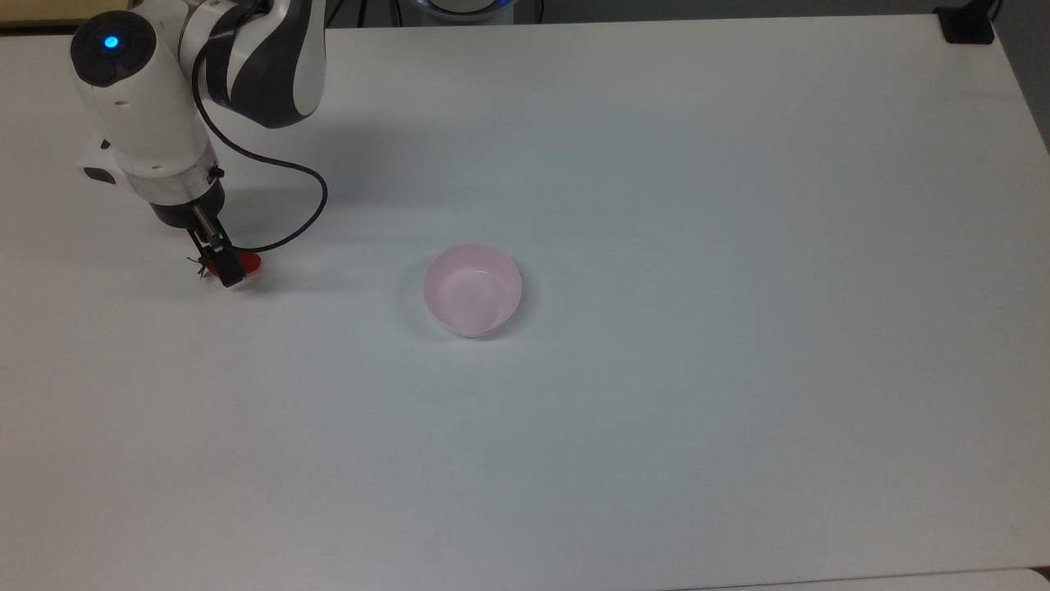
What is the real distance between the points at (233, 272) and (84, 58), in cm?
29.7
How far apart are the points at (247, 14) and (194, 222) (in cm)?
23.1
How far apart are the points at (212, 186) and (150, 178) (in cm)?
7.7
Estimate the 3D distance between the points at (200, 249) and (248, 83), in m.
0.245
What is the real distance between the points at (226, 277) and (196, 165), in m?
0.166
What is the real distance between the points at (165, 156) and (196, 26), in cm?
12.0
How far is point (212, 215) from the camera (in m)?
0.788
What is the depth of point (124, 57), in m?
0.591
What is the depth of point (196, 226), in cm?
78.6
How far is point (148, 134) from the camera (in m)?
0.637
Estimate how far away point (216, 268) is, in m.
0.807
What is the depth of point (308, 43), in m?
0.670
